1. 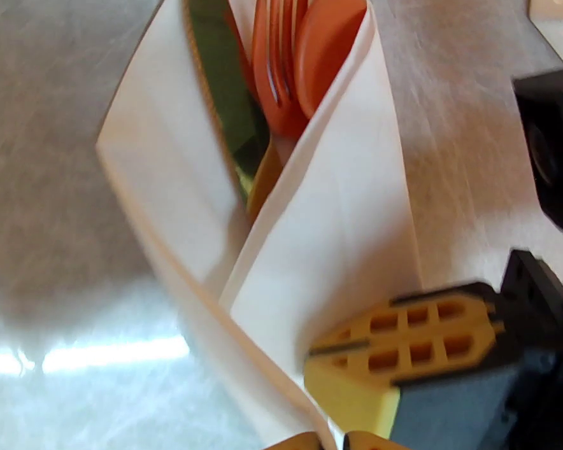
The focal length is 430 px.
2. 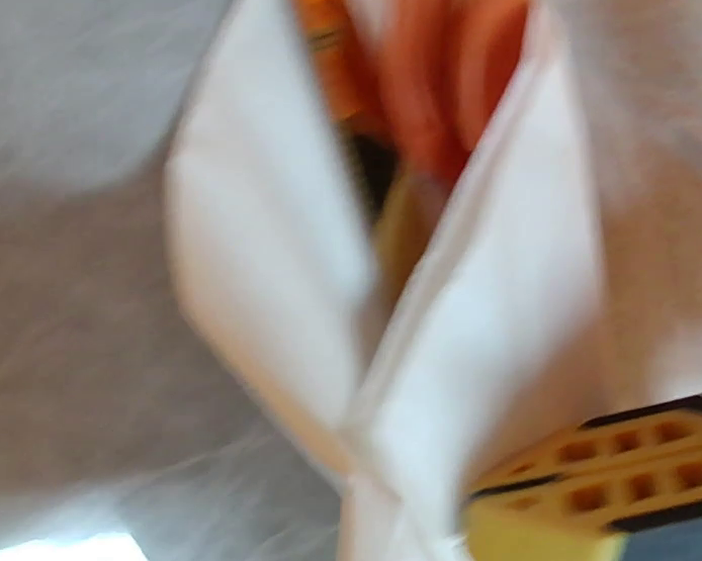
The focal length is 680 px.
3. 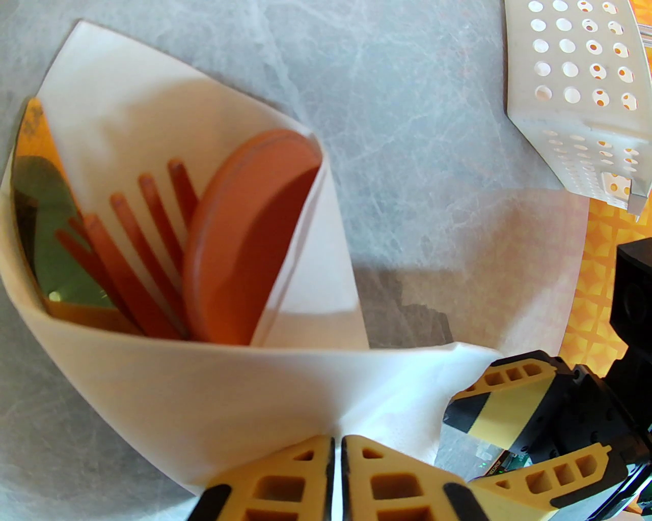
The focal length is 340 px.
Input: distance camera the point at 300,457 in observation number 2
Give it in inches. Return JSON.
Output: {"value_in": 5.5}
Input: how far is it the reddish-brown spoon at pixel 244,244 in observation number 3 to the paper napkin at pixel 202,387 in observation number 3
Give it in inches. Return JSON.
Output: {"value_in": 1.2}
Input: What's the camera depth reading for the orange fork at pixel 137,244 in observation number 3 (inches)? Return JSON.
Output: {"value_in": 2.2}
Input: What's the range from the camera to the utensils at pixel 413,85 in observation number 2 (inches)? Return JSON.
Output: {"value_in": 5.2}
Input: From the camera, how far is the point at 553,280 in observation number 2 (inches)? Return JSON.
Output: {"value_in": 5.8}
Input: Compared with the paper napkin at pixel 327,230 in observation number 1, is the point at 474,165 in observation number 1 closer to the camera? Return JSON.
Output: {"value": false}
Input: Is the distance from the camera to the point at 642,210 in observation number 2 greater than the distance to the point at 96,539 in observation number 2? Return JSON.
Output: {"value": true}
